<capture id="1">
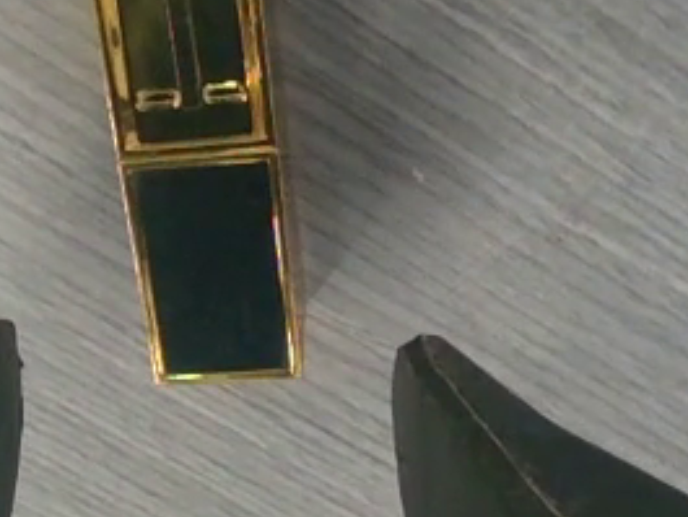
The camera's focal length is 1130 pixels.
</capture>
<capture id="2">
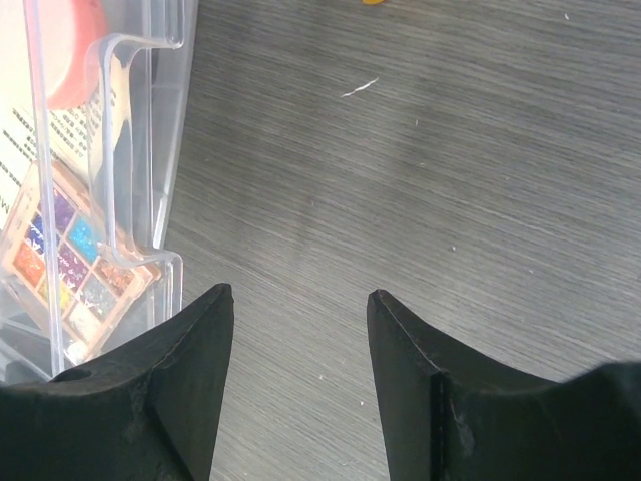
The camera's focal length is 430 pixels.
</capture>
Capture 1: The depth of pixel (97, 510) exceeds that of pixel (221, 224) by 5.7 cm.
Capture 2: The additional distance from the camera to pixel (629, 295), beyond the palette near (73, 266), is 4.5 cm.
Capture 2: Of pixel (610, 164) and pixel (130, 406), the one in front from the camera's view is pixel (130, 406).
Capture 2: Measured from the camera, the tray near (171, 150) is 33.3 cm away.
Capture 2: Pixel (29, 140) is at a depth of 18.7 cm.
